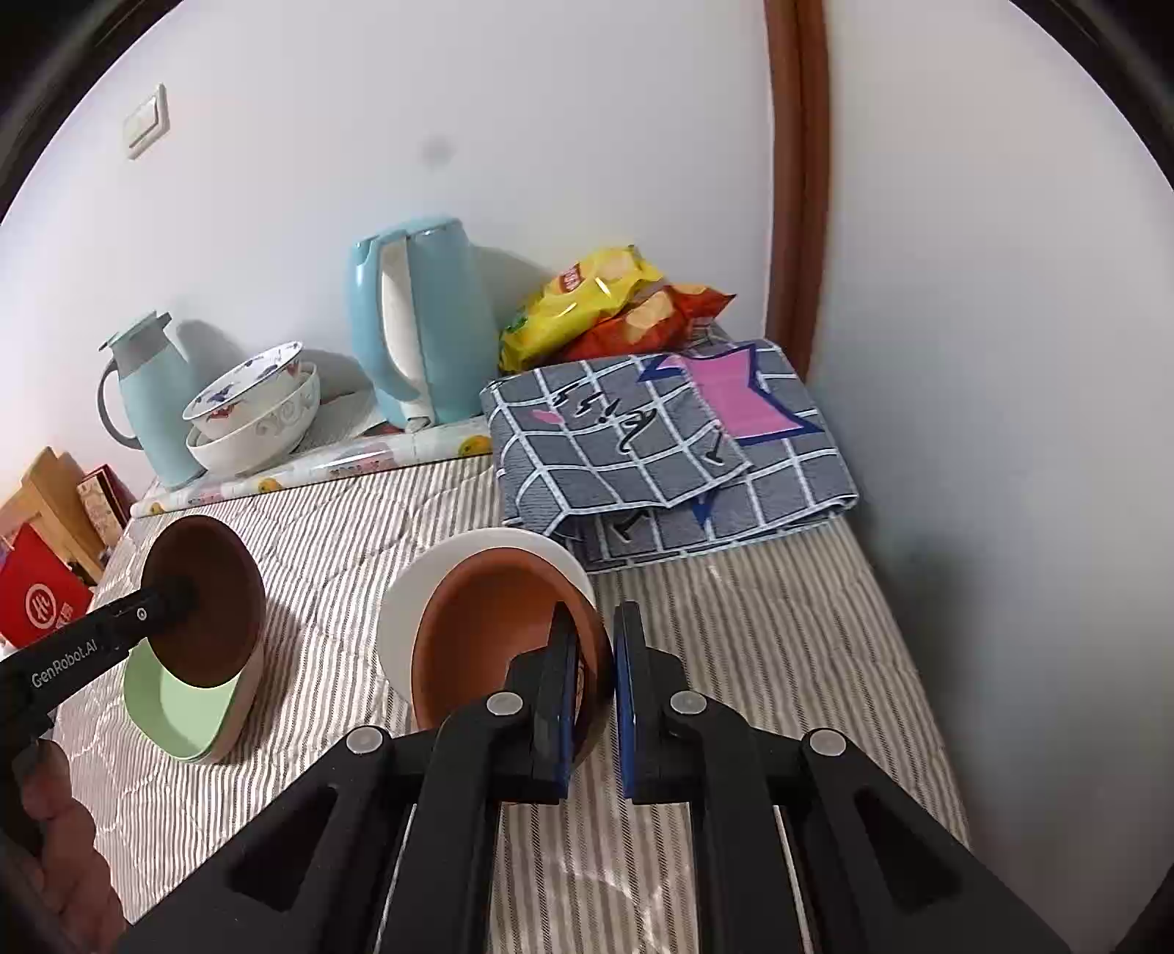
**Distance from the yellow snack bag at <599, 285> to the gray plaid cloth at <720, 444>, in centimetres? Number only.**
20.2

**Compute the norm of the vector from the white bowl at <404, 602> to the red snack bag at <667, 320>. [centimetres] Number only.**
29.6

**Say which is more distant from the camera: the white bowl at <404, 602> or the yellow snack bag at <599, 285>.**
yellow snack bag

